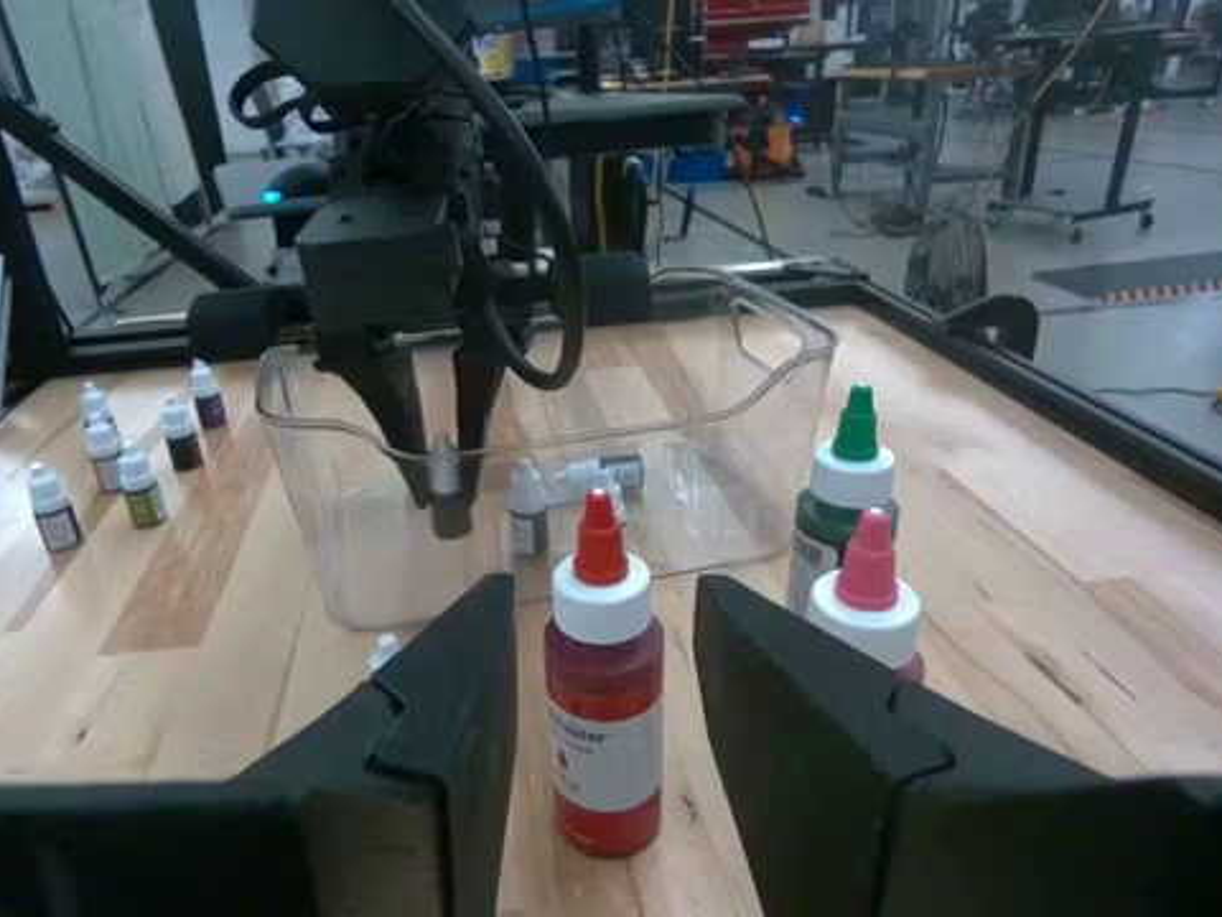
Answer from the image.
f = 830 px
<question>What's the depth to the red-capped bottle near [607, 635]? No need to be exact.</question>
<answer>Depth: 220 mm.</answer>
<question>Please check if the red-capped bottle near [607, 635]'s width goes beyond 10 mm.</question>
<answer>Yes</answer>
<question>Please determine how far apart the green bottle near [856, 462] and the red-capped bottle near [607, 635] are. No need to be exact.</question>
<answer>~120 mm</answer>
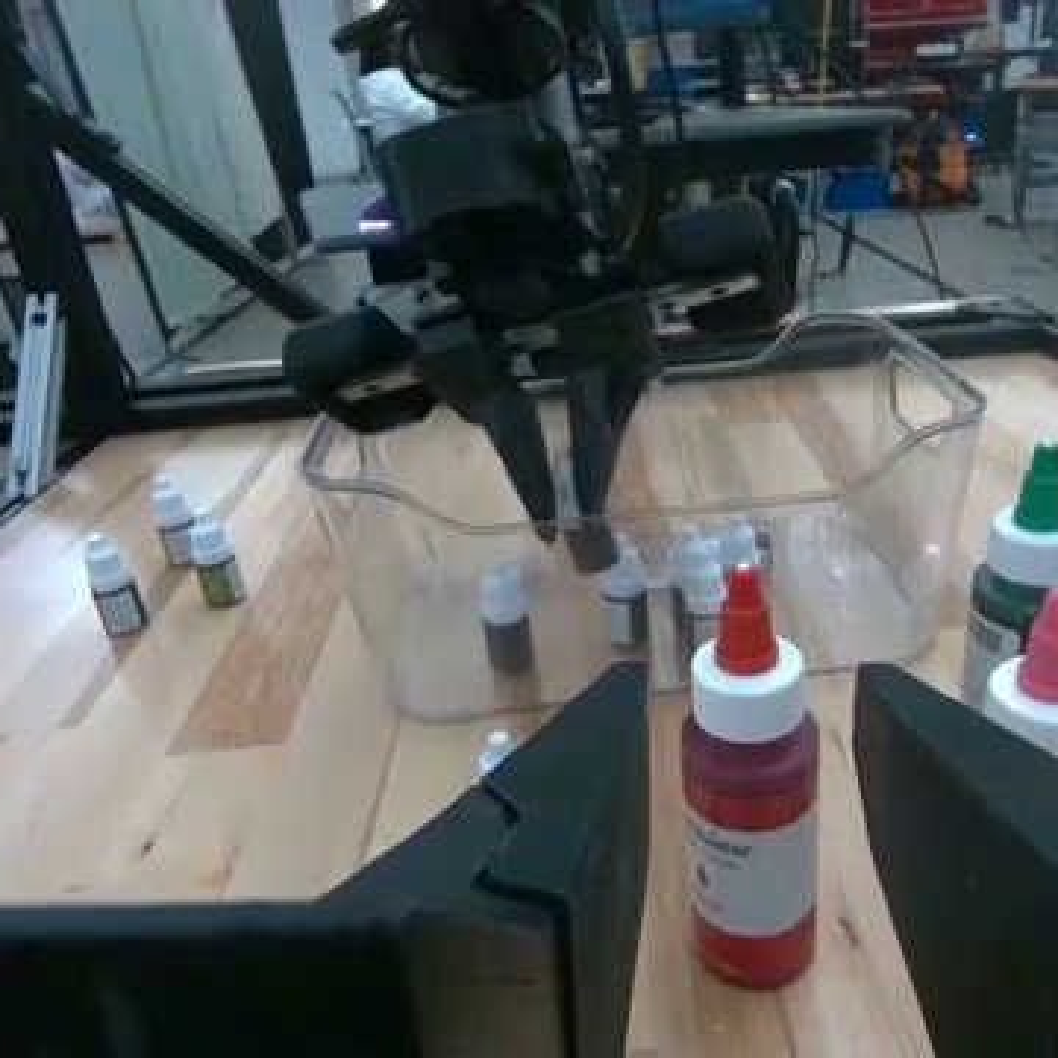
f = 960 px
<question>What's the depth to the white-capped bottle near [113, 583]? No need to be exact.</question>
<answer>Depth: 442 mm.</answer>
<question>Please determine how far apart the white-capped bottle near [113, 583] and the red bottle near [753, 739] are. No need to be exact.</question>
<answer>~355 mm</answer>
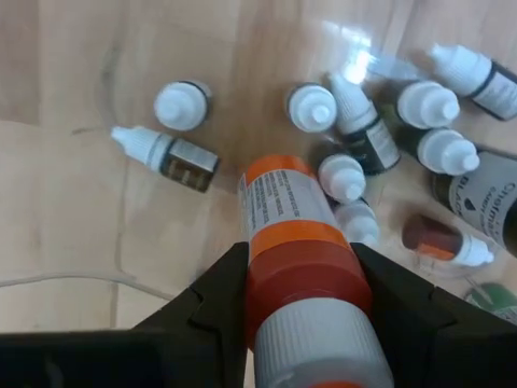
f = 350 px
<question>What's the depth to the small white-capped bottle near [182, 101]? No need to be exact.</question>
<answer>Depth: 132 mm.</answer>
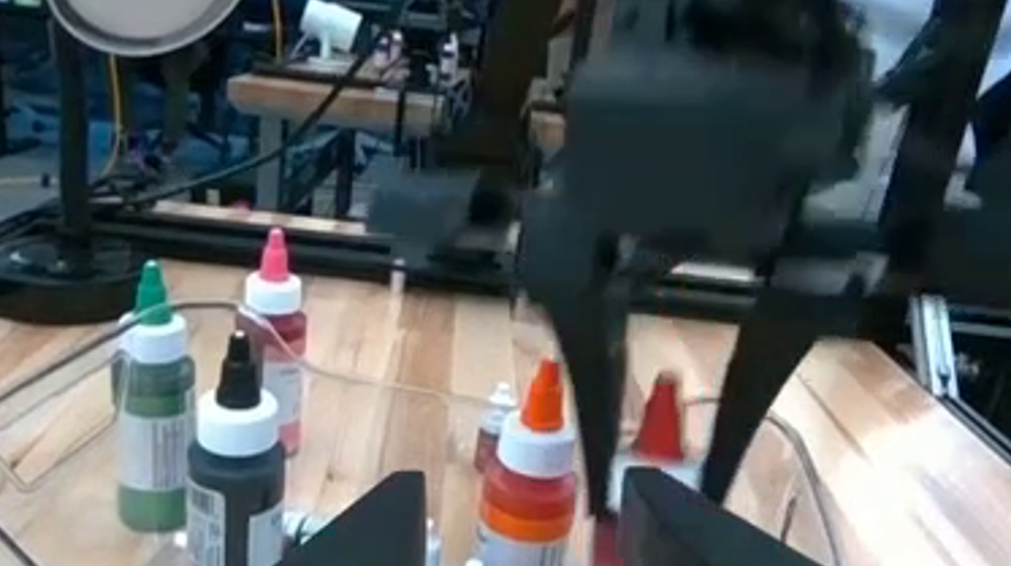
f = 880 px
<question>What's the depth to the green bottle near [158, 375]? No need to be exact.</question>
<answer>Depth: 365 mm.</answer>
